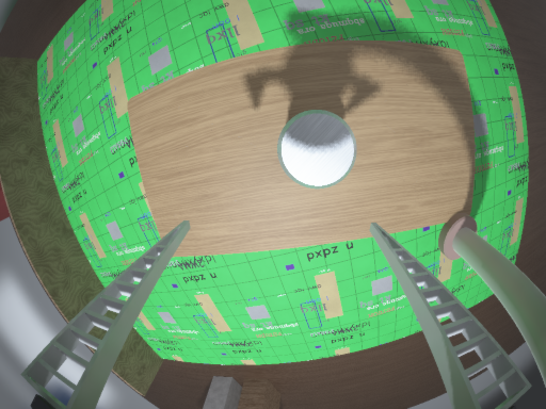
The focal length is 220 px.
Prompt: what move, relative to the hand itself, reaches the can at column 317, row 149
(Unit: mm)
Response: 32 millimeters right / 29 millimeters up / 85 millimeters forward.

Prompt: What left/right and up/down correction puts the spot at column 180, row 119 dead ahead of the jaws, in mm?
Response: 153 millimeters left / 56 millimeters up.

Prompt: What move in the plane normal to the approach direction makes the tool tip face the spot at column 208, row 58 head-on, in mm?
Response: 108 millimeters left / 151 millimeters up.

